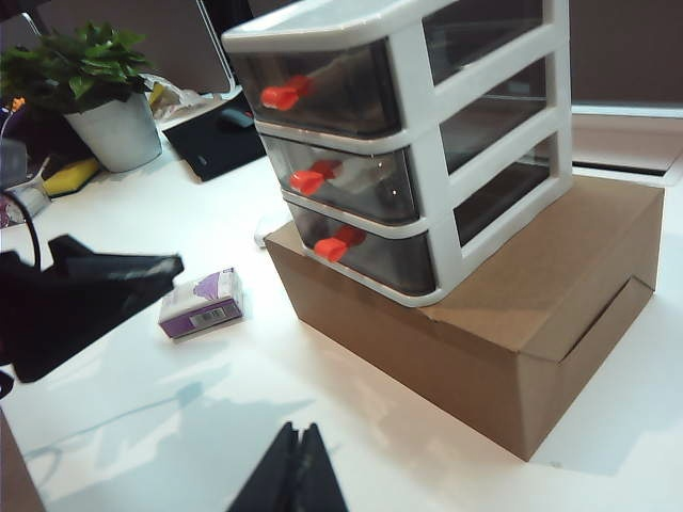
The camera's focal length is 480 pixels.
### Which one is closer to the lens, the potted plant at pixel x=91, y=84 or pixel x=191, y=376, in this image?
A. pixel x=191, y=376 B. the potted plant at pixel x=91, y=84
A.

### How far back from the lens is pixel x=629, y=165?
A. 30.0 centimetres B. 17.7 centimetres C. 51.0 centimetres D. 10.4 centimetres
C.

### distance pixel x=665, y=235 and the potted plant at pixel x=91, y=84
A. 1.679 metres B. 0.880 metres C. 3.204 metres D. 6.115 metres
B.

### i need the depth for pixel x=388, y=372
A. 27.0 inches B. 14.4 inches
B.

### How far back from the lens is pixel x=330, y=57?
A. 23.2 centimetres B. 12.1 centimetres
A.

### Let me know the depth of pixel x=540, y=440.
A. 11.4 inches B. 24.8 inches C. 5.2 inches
A.

